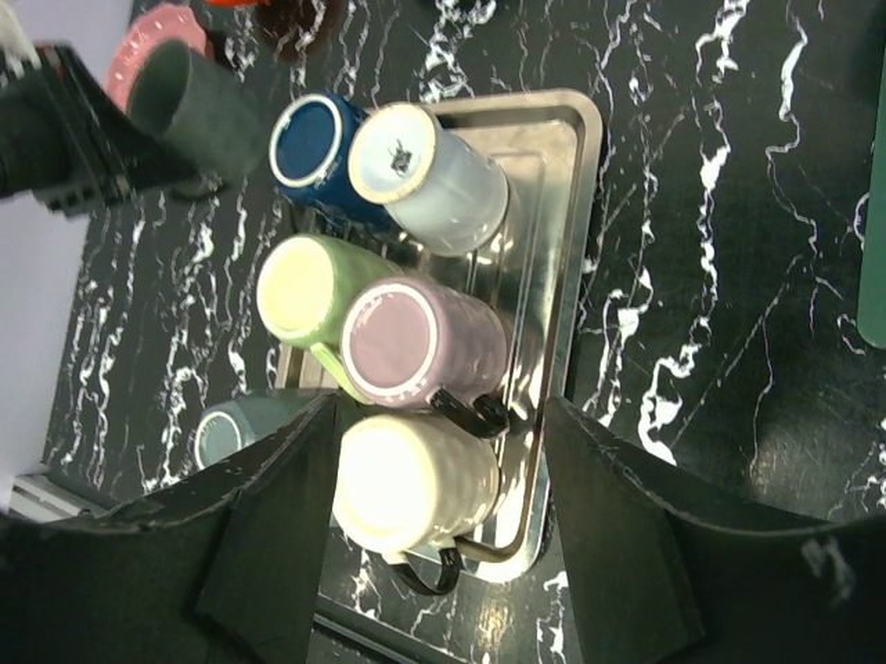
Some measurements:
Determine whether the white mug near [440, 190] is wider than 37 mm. yes
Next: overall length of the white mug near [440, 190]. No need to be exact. 119 mm
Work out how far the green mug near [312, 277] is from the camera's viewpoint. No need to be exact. 370 mm
